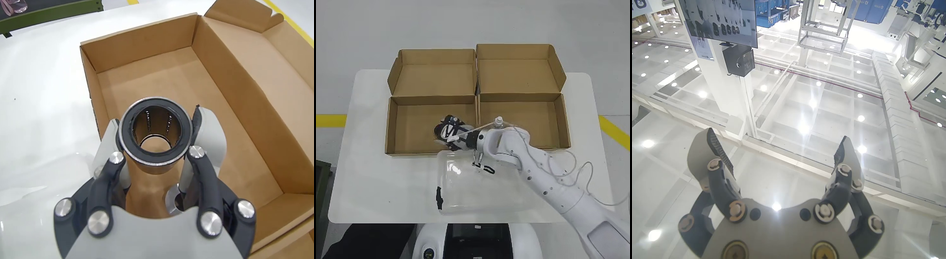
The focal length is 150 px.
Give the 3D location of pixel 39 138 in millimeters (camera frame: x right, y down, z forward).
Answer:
(-193, 15, 249)

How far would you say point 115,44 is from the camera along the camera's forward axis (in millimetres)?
244

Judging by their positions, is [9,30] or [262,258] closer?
[262,258]

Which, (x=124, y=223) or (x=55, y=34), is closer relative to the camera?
(x=124, y=223)

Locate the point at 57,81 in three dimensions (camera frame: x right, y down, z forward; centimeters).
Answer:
(-19.5, -9.2, 28.8)

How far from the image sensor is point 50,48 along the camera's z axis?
0.319 m

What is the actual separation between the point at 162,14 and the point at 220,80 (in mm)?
242

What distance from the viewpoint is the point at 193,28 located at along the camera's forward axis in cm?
26.5

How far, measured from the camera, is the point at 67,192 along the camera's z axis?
0.716 ft

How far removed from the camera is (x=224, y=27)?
0.821ft

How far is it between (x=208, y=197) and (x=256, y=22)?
38.9 centimetres

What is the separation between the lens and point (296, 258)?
0.570ft

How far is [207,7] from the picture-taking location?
1.142 feet

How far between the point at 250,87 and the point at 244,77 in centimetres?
1.5

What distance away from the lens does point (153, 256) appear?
0.051m

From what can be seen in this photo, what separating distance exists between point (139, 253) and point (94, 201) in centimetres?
2.9

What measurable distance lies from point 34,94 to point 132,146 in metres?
0.290

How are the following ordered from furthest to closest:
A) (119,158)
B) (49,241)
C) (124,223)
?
(49,241)
(119,158)
(124,223)

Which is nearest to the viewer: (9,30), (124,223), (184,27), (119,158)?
(124,223)

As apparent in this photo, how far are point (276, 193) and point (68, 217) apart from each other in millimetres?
251

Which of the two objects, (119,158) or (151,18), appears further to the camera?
(151,18)

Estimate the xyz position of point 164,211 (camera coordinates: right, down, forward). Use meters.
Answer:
(0.009, 0.108, 0.202)

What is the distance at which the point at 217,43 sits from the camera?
227mm
